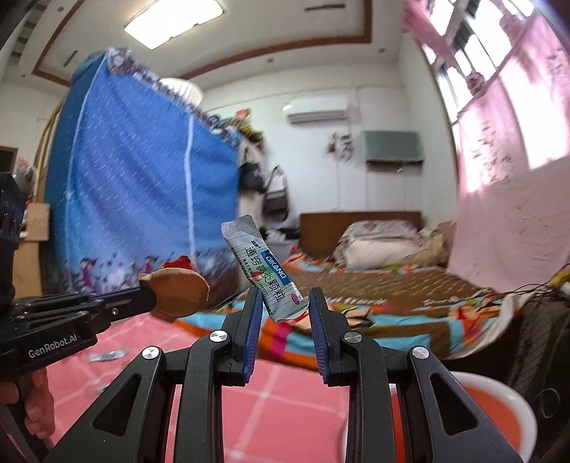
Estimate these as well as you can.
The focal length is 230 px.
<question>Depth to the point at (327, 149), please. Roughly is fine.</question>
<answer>101 inches</answer>
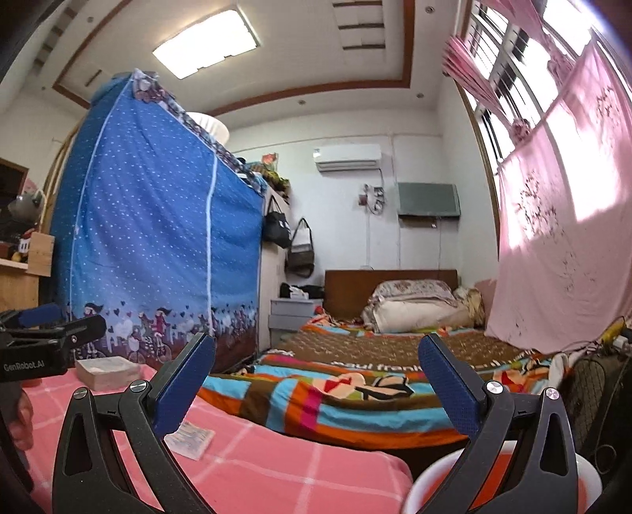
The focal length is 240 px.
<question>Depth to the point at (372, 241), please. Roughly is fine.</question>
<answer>101 inches</answer>
